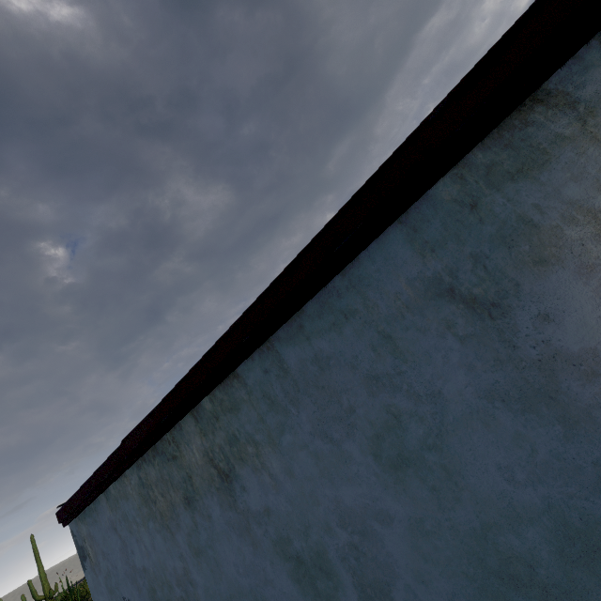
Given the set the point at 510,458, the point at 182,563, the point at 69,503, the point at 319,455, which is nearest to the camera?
the point at 510,458

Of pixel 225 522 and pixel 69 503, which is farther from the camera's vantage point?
pixel 69 503

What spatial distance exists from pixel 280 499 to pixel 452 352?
1754 mm

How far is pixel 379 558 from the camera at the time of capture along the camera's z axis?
192 cm

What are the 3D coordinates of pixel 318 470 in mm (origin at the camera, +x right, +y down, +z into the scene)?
(129, 1203, 2121)

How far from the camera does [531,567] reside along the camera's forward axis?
148 cm

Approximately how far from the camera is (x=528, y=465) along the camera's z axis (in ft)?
4.77

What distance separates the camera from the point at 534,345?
1.41m

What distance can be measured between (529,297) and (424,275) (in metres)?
0.47

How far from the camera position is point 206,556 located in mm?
2910

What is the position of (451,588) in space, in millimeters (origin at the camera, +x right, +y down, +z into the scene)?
(848, 1619, 1690)

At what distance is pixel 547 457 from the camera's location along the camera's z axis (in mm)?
1410

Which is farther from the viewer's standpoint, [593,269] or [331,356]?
[331,356]

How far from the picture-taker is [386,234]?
174 cm

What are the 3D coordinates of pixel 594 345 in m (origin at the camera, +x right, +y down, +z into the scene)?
(1.27, 0.19, 1.29)

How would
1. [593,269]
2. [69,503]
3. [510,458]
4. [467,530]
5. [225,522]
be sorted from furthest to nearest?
[69,503]
[225,522]
[467,530]
[510,458]
[593,269]

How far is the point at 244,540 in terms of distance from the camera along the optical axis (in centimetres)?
259

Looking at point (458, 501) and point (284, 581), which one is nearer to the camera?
point (458, 501)

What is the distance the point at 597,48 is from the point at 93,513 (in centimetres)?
657

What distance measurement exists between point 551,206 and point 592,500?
132 cm

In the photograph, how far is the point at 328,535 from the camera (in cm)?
212

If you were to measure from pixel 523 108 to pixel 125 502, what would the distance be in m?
5.22

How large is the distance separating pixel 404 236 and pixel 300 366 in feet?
3.66
